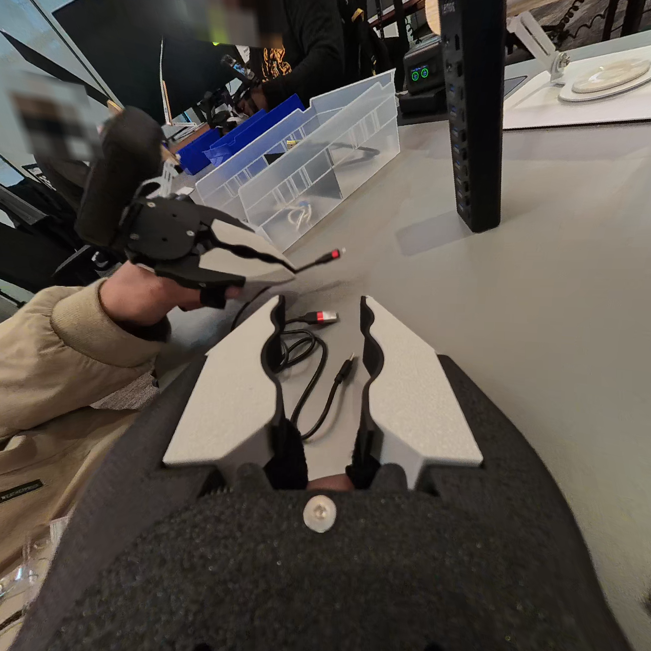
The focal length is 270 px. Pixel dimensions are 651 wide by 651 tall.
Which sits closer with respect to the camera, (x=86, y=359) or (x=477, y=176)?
(x=477, y=176)

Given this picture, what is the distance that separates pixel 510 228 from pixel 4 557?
0.494m

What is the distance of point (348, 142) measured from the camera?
1.238 ft

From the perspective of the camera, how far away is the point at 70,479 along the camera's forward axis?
0.262m

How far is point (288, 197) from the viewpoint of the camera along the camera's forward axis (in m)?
0.361

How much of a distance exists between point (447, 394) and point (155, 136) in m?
0.223

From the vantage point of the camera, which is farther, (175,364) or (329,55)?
(329,55)

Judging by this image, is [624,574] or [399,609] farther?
[624,574]

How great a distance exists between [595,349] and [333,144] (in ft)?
1.180

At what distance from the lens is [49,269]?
104.5 cm

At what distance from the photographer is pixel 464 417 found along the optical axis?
7.2 cm

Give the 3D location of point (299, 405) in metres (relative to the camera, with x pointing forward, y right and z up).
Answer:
(0.214, -0.020, -0.063)

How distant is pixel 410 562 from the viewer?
0.143ft

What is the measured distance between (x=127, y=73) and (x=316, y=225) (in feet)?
12.408

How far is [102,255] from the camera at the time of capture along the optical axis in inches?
58.31

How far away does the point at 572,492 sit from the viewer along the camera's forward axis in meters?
0.125

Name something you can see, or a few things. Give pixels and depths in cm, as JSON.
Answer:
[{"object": "red-collared USB plug", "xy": [326, 316], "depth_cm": 25.9}, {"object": "tall black hub", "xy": [472, 116], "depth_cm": 19.3}]

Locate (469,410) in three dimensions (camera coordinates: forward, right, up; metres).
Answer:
(0.074, 0.039, -0.023)
